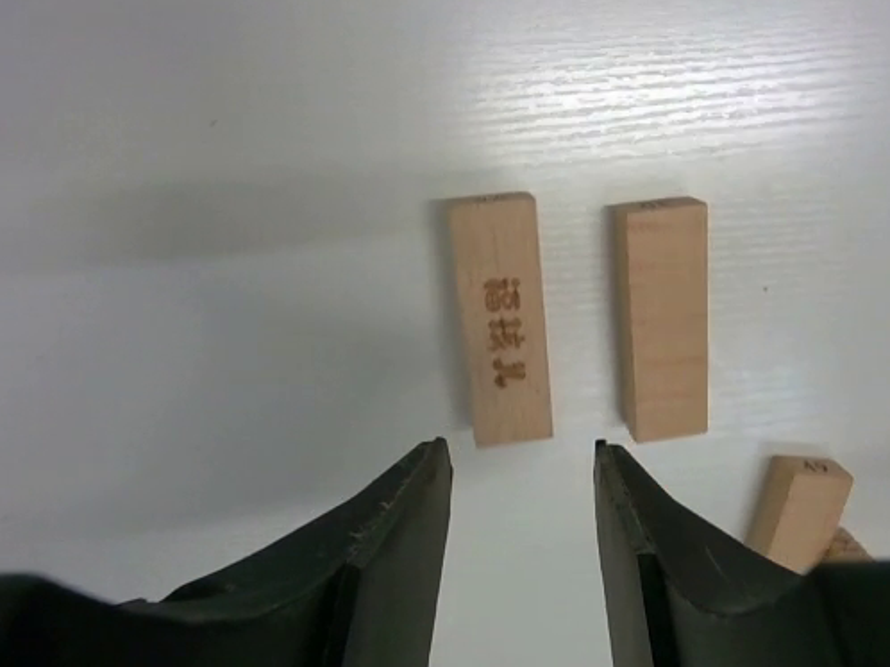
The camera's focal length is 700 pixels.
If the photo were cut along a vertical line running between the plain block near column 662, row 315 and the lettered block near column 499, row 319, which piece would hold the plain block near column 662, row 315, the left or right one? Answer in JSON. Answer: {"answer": "right"}
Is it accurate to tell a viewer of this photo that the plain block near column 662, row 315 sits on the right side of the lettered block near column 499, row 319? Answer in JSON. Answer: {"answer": "yes"}
